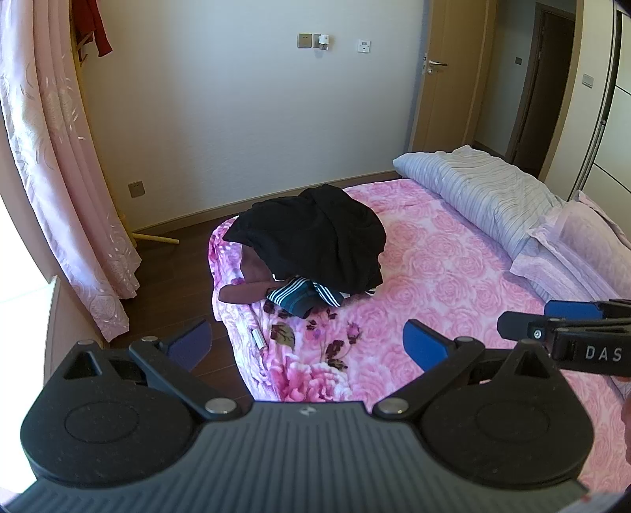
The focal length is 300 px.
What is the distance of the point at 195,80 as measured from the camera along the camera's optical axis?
4.045 feet

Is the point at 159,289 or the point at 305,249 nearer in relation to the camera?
the point at 305,249

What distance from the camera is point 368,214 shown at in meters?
0.735

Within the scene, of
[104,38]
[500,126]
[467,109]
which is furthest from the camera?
[500,126]

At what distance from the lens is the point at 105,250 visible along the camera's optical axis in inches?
39.83

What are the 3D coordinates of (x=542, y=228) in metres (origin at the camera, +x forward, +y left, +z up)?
(0.723, -0.741, 0.085)

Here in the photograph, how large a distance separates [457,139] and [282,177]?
1466mm

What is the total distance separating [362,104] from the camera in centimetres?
166.8

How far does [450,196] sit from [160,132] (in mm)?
1398

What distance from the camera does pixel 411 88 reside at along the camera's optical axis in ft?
5.552

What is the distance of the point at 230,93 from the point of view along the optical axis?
4.435 ft

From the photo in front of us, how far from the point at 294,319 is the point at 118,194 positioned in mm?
1397

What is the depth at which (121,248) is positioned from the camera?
3.841ft

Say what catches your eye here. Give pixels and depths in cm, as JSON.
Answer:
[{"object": "pink rose-patterned cover", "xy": [454, 284], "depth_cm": 74.3}, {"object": "striped grey quilt", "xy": [481, 186], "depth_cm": 89.8}, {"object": "small white cylinder", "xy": [258, 339], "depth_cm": 59.8}, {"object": "black garment", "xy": [316, 237], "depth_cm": 63.5}]

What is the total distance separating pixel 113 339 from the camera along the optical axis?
3.647 ft

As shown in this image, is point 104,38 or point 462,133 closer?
point 104,38

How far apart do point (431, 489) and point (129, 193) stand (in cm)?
179.3

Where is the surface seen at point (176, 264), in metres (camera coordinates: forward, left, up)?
(1.502, 0.706, -0.052)
